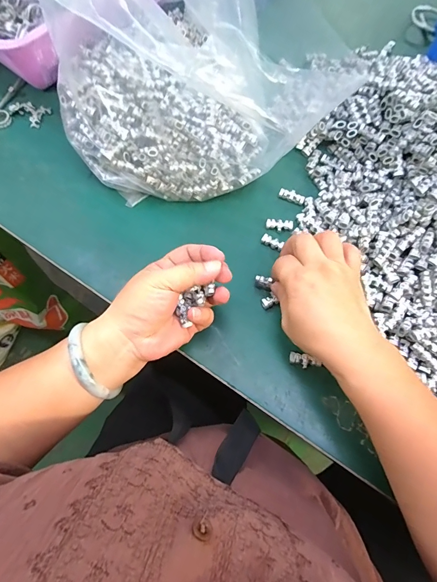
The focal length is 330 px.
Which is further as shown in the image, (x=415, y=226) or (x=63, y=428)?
(x=415, y=226)

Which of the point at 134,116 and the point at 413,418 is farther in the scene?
the point at 134,116

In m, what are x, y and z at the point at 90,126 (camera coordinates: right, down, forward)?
(-0.137, -0.175, 0.356)

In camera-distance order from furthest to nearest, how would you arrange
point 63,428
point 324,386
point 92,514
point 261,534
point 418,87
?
point 418,87
point 324,386
point 63,428
point 261,534
point 92,514

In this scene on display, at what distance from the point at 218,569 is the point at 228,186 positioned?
337 millimetres

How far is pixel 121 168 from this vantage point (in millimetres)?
355

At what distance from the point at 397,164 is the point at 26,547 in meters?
0.445

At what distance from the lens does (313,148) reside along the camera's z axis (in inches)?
16.25

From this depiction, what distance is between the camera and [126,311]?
264mm

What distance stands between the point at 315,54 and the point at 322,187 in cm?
22.6

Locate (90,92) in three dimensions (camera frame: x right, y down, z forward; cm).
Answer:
(-14.0, -21.6, 36.4)

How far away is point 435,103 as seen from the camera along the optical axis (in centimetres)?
34.5

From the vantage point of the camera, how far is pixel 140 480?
0.208m

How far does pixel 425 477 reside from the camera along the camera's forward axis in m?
0.231

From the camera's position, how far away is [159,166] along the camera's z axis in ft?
1.154

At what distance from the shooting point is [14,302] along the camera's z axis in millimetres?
793

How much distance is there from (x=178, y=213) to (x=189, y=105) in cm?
11.6

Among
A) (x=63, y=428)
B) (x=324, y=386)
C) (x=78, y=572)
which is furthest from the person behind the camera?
(x=324, y=386)

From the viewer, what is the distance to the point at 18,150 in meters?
0.407

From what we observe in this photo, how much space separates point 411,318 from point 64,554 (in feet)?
1.088

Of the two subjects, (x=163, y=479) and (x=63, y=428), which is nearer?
(x=163, y=479)

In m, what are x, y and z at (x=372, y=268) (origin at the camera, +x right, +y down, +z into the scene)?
(0.167, -0.025, 0.360)

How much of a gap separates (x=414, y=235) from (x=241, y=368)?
230 mm
